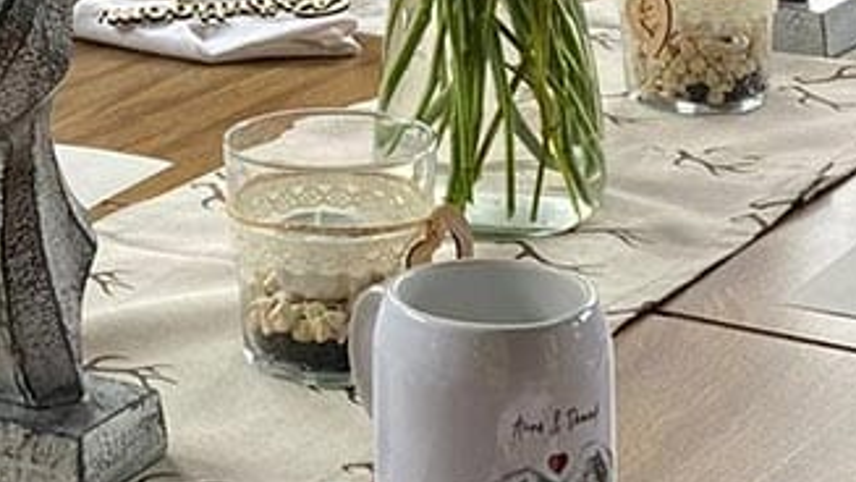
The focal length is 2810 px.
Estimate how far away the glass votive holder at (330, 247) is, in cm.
133.7
